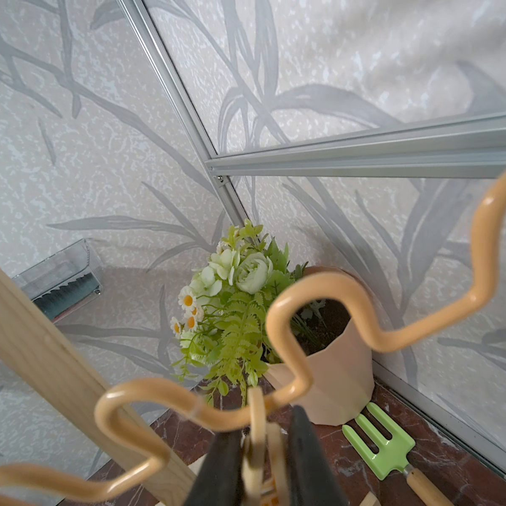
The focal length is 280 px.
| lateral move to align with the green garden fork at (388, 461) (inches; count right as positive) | +6.8 |
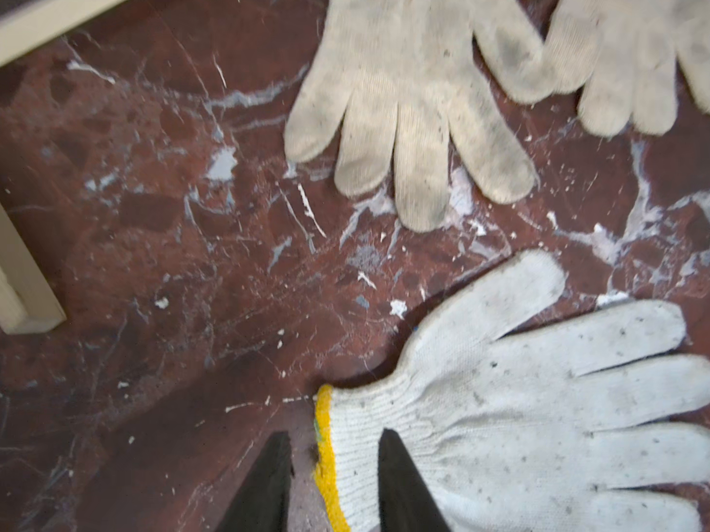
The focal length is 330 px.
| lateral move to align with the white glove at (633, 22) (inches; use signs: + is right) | +7.7 |
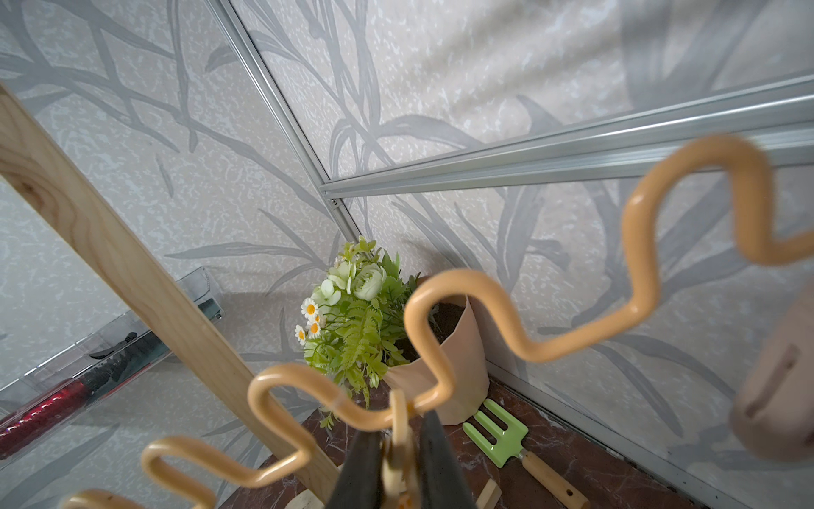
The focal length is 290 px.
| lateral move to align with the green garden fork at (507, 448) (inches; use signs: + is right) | +6.3 |
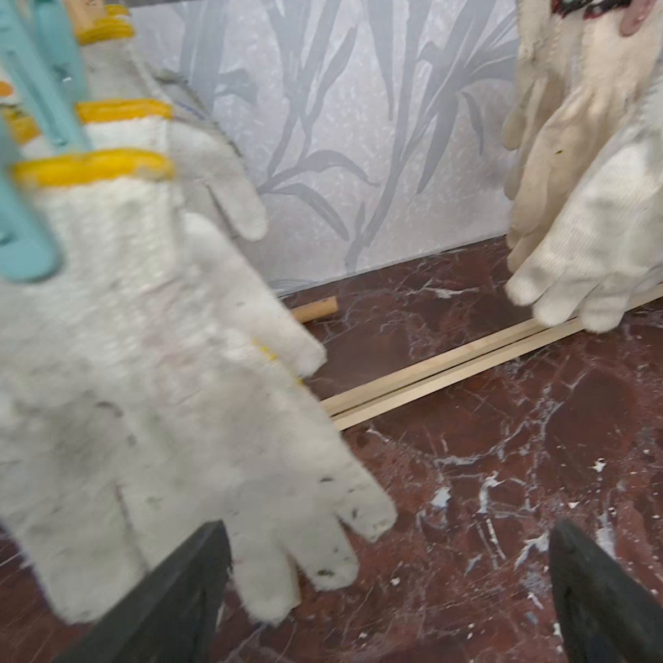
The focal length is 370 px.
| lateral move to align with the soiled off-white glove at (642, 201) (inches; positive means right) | +6.4 |
